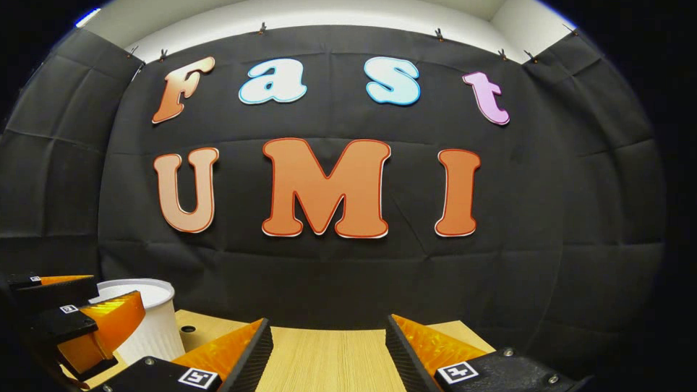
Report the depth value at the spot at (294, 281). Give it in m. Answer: 0.644 meters
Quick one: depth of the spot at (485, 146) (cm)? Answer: 72.6 centimeters
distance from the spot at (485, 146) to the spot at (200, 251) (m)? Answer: 1.077 meters
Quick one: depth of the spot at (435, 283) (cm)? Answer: 66.5 centimeters
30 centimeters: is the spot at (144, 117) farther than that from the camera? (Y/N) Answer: Y
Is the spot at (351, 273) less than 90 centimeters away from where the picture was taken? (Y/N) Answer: Y
